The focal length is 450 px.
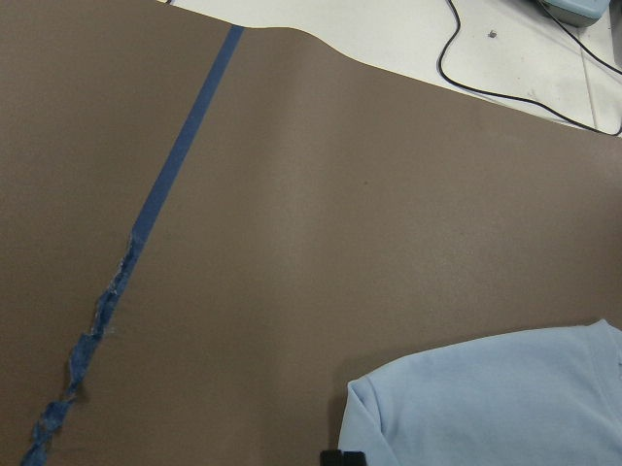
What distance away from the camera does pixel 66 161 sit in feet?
0.863

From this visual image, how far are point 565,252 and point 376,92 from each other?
0.174 meters

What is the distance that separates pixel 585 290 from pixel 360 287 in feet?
0.495

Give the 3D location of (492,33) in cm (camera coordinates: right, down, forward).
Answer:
(23.8, -26.7, 59.5)

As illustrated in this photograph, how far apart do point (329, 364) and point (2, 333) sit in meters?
0.158

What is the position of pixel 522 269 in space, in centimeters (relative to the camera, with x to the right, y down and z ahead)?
(13.4, 2.2, 28.8)

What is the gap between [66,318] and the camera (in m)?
0.221

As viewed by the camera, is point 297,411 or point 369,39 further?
point 369,39

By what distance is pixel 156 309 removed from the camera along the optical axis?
0.232 metres

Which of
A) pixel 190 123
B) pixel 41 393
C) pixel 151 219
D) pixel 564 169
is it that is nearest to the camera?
pixel 41 393

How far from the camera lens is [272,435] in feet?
0.700

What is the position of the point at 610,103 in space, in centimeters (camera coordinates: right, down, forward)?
(38.0, -16.8, 57.2)

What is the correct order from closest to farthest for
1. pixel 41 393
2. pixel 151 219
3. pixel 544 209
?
pixel 41 393
pixel 151 219
pixel 544 209

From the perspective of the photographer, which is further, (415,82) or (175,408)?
(415,82)

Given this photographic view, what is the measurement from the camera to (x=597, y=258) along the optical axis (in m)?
0.304

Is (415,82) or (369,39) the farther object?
(369,39)

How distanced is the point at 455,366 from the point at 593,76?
53.4cm

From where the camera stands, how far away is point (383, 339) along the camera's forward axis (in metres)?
0.247

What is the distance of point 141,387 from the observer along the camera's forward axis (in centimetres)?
21.3

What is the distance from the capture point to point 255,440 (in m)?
0.211

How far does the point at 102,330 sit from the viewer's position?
22.1 cm

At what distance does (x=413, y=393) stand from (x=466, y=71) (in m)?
0.440

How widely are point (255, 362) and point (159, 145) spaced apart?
0.147m
